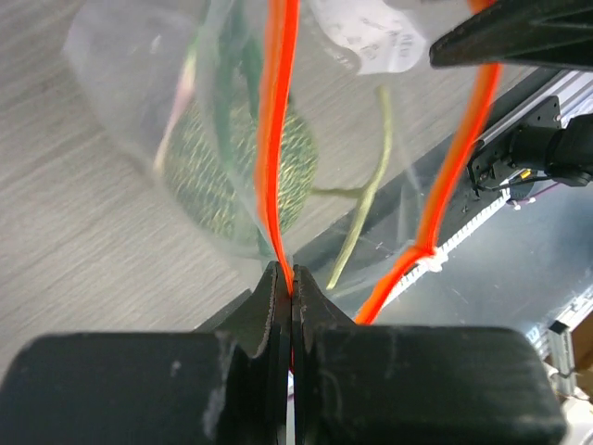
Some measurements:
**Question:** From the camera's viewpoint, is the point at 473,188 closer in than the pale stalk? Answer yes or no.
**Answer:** no

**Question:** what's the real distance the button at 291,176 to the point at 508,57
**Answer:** The camera can't see the button from here.

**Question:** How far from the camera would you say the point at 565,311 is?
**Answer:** about 80.1 cm

